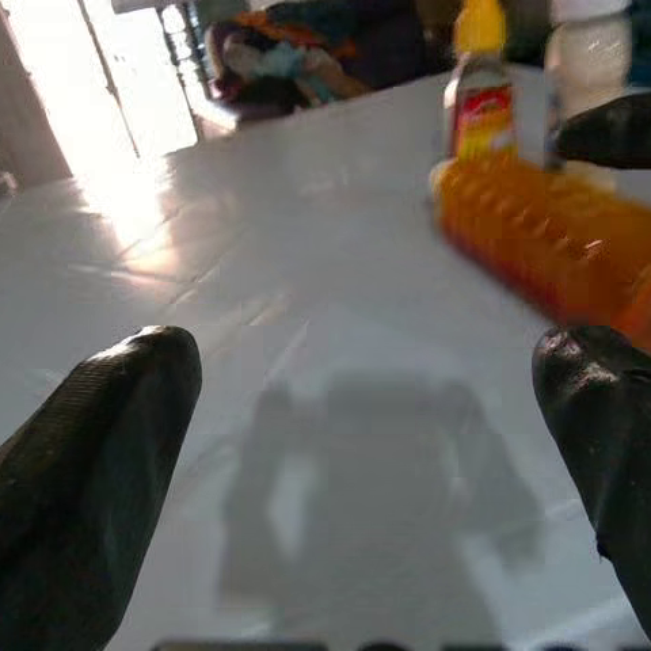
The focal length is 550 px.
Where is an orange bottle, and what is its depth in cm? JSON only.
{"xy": [597, 258], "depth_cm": 24.4}
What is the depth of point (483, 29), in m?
0.354
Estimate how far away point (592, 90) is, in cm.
33.0
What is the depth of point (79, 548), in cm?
6.1
